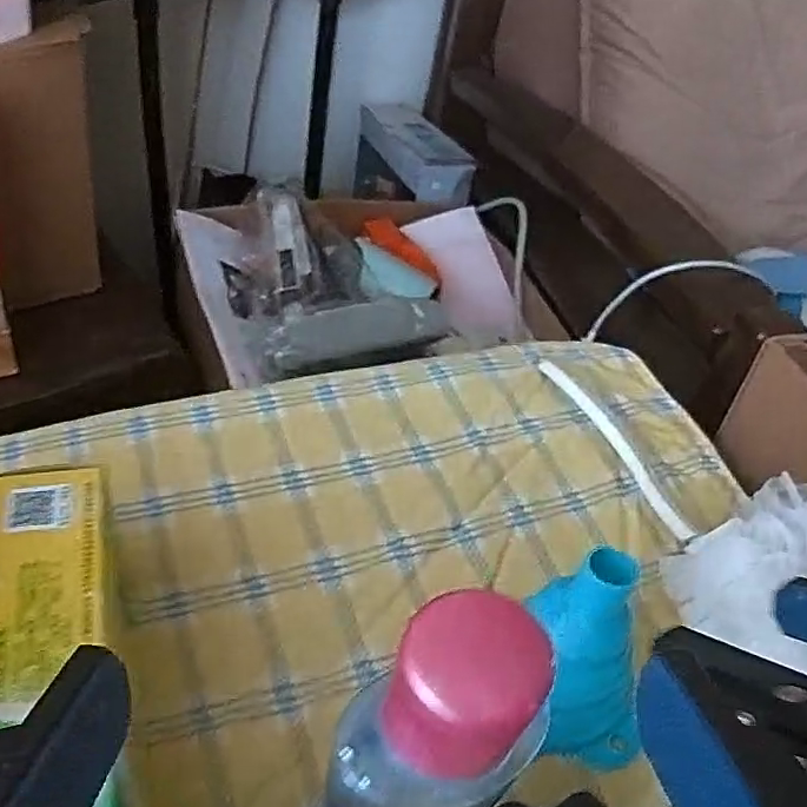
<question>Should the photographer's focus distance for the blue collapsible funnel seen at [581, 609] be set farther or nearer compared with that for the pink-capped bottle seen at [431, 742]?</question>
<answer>Farther.</answer>
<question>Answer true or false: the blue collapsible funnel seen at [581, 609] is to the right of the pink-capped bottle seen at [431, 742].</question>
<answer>True.</answer>
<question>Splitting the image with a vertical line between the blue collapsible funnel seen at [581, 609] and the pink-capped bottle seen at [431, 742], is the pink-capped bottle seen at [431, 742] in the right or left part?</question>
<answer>Left.</answer>
